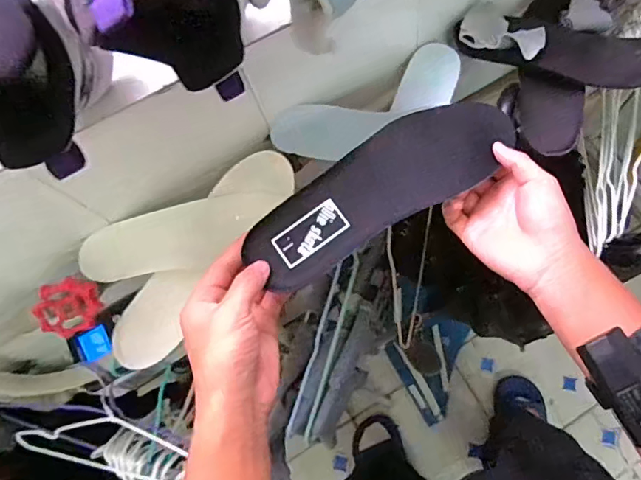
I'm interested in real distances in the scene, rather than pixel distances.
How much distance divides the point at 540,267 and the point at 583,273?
3.2cm

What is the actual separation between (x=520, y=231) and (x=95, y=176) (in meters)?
0.419

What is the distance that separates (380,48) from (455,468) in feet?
3.520

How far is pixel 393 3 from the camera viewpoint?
0.526 m

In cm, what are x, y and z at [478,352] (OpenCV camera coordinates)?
(41.7, 28.9, 129.2)

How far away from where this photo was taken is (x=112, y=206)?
1.844 ft

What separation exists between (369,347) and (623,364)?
0.546 metres

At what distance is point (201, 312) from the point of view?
15.36 inches

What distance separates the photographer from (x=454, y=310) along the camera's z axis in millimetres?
1317

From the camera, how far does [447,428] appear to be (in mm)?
1278

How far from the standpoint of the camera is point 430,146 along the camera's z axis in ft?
1.405

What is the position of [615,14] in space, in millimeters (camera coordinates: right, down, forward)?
(370, -283, 560)

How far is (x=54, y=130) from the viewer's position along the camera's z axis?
1.071ft

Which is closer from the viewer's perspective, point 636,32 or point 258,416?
point 258,416

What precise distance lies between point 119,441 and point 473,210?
56.6 cm

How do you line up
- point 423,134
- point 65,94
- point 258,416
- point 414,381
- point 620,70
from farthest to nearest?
1. point 414,381
2. point 620,70
3. point 423,134
4. point 258,416
5. point 65,94

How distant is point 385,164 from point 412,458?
103.8cm

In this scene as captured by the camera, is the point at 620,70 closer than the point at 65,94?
No

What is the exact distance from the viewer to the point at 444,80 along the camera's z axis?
55.1cm

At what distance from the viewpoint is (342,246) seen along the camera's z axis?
41.7 centimetres

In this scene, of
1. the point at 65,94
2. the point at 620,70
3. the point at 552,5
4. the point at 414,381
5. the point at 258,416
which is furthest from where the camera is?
the point at 414,381

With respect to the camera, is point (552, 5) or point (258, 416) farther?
point (552, 5)

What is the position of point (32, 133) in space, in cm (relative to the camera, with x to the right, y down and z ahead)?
(-17.4, -6.7, 32.2)
